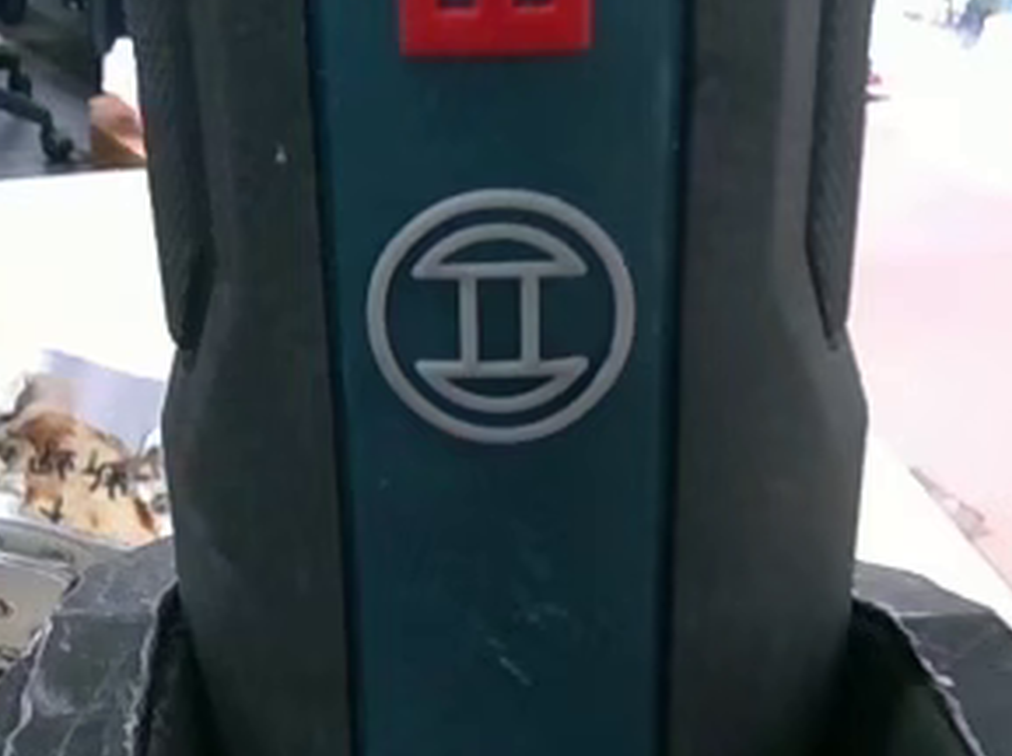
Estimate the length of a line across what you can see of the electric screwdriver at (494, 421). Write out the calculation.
Physical size ≈ 3.4 cm
Edge pixels: (169, 421), (863, 421)
Size in the image = 863 - 169 = 694 px
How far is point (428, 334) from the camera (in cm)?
6.1
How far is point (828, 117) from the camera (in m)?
0.062
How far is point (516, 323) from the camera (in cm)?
6.1
